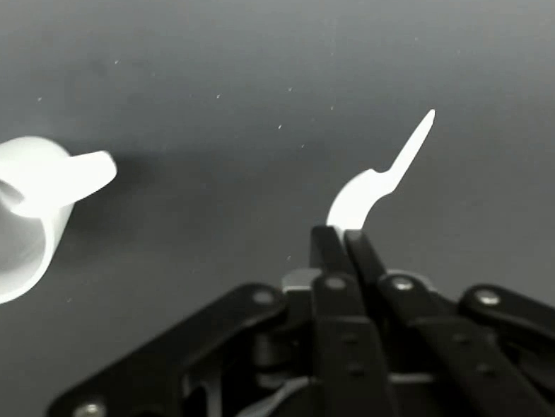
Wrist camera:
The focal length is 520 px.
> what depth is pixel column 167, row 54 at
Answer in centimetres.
39.1
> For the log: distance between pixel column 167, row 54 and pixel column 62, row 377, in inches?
11.8
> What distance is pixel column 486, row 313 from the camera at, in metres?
0.119
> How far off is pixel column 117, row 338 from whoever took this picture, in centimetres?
45.7
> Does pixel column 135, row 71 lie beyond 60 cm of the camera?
No
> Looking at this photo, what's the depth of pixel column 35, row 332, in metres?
0.442
